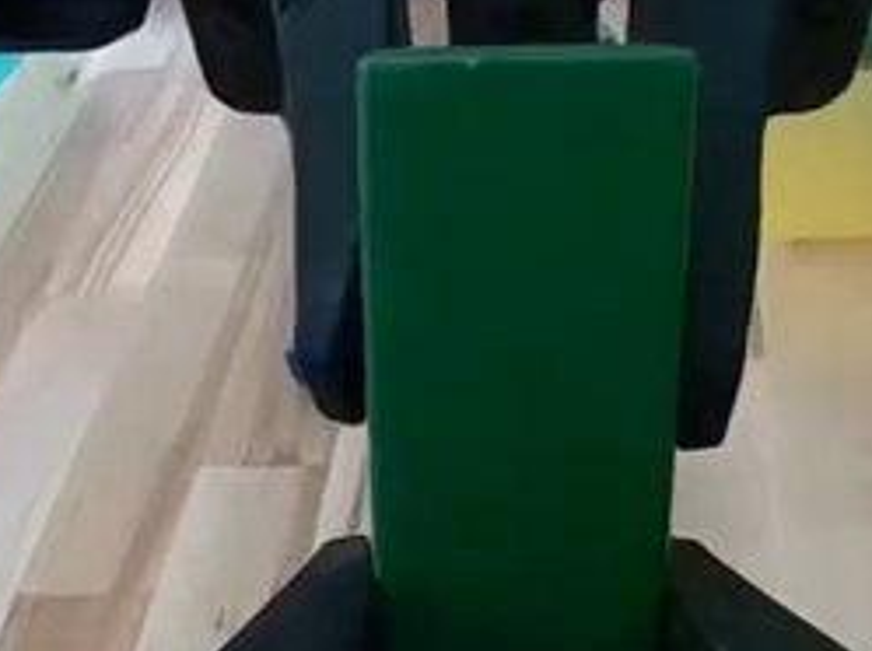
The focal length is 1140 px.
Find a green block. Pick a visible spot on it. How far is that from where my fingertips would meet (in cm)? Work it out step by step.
Where the fingertips would meet: at (508, 603), depth ≈ 11.0 cm
Green block: at (523, 134), depth ≈ 8.3 cm
Forward = object depth - fingertip depth = 8.3 - 11.0 = -2.7 cm
Right of the fingertips ≈ -0.1 cm
Down from the fingertips ≈ -3.9 cm
Straight-line distance = sqrt(forward^2 + right^2 + down^2) = sqrt((-2.7)^2 + (-0.1)^2 + (-3.9)^2) = 4.7 cm
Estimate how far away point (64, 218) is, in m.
0.474
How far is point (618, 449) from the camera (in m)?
0.090
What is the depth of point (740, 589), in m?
0.095
